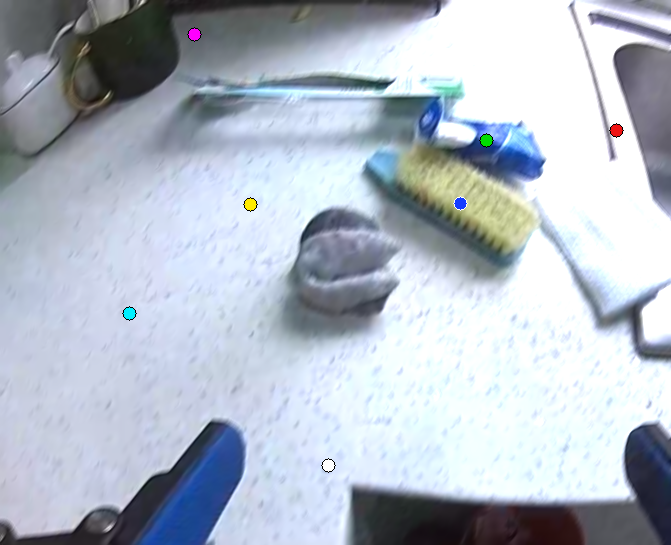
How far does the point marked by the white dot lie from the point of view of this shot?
0.211 m

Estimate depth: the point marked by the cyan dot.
0.268 m

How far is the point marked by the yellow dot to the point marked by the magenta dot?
0.265 m

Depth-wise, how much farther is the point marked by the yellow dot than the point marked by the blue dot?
0.051 m

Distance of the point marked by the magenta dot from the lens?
0.421 m

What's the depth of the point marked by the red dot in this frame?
0.292 m

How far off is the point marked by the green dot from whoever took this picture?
0.251 m

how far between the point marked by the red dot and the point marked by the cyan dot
0.377 m

